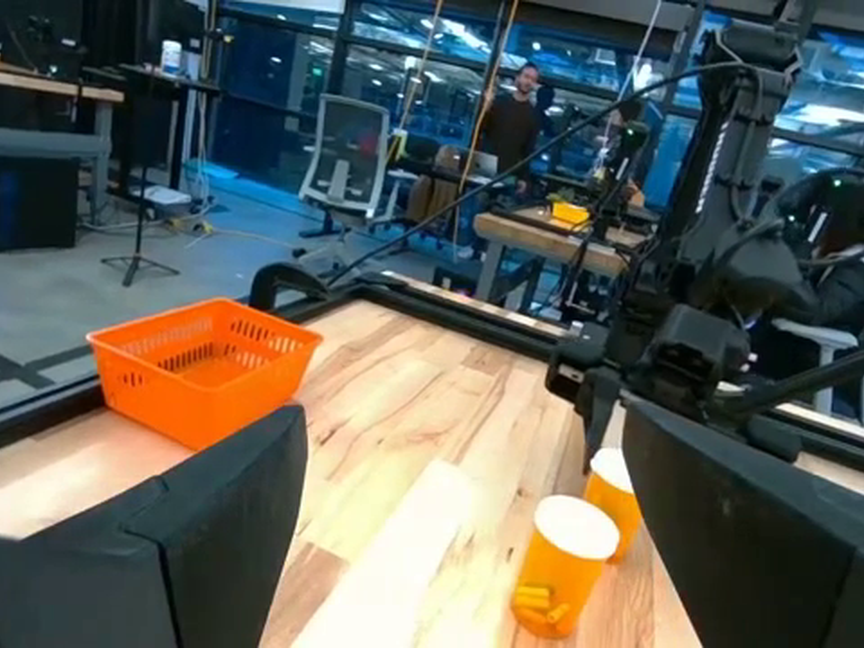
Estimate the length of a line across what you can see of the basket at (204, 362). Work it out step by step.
True size ≈ 16.1 cm
Edges: (106, 403), (320, 340)
Size in the image = sqrt((320 - 106)^2 + (403 - 340)^2) = 223 px
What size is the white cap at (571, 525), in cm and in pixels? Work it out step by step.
True size ≈ 4.5 cm
Edges: (537, 508), (616, 547)
Size in the image = sqrt((616 - 537)^2 + (547 - 508)^2) = 88 px
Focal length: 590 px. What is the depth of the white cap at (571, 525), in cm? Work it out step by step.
Distance = focal length * true size / size in the image = 590 * 4.5 / 88 = 30.2 cm
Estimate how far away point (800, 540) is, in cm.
6.3
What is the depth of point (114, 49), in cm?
314.9
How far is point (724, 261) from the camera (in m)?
0.439
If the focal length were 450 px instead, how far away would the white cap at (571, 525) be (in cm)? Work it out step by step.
Distance = focal length * true size / size in the image = 450 * 4.5 / 88 = 23.0 cm
